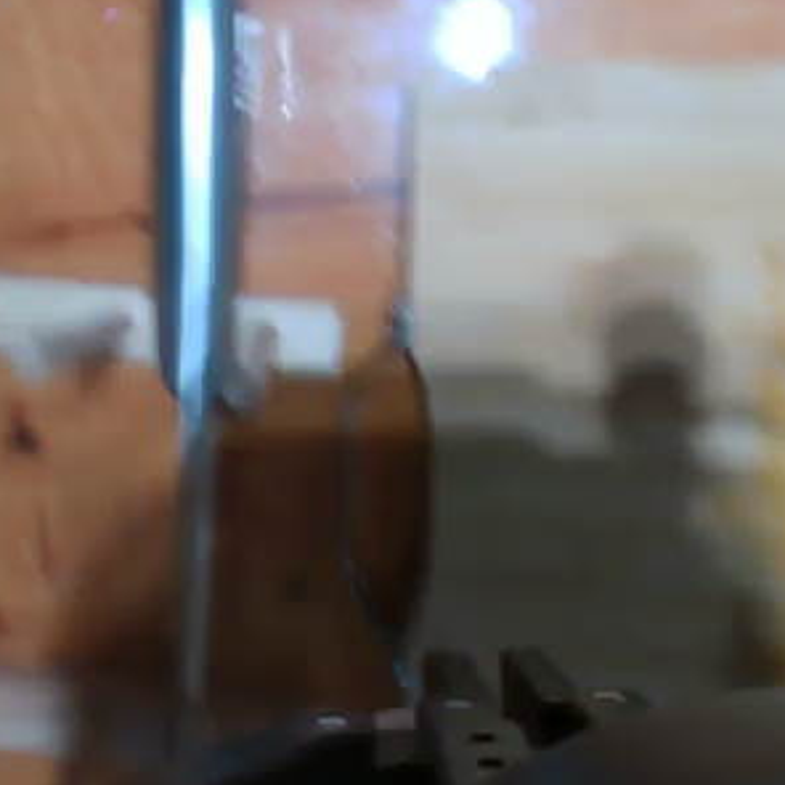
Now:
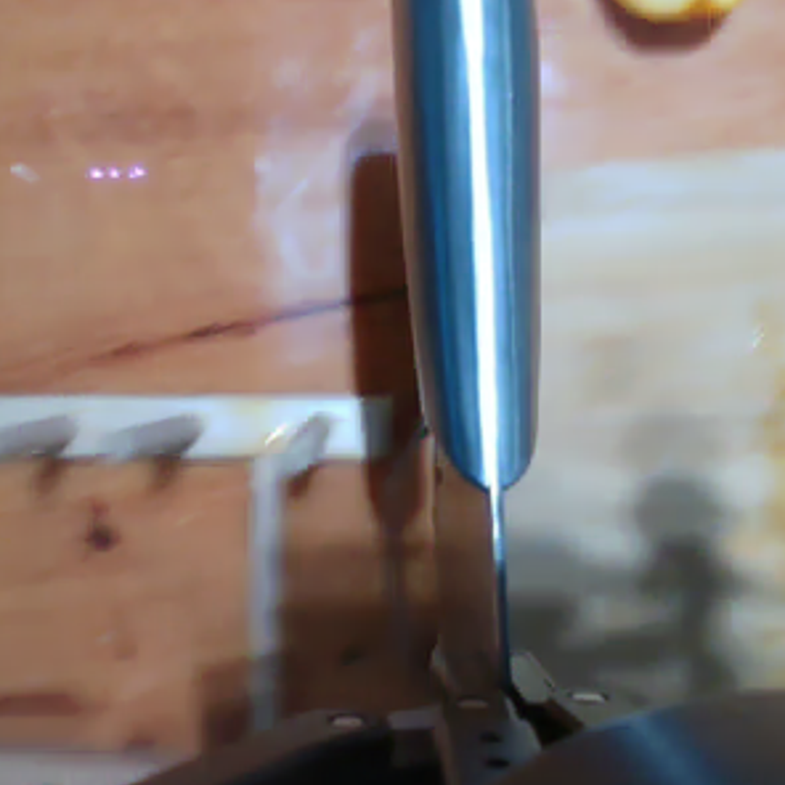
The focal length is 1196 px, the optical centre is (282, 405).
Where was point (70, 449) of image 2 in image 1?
out of view
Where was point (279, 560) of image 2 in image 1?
[218, 480]
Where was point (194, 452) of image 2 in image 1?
[127, 352]
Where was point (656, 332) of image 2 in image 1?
[652, 263]
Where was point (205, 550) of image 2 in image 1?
[131, 460]
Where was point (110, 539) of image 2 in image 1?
[32, 442]
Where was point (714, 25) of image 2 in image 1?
out of view
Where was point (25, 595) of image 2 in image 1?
out of view
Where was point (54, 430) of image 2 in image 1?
out of view
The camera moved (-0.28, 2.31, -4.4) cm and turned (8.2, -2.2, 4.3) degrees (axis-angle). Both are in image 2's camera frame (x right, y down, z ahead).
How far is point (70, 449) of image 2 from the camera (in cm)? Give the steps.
Match in image 1: out of view, so can't triangulate
Depth ≈ 39.9 cm
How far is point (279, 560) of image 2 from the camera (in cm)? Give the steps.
Match in image 1: (218, 480)
Lens distortion: small
Without the rotation = (218, 480) rotated by (-8.2, 2.2, -4.3) degrees = (276, 657)
Shift in y = 657 - 560 = 97 px
Pixels from centre = 657 - 405 = 252 px
Depth = (focal length * move down - pixels from centre * move ahead) / shift = (1196 * 2.31 - 252 * (-4.4)) / 97 = (2762.76 - (-1108.8)) / 97 = 3871.56 / 97 = 39.9 cm
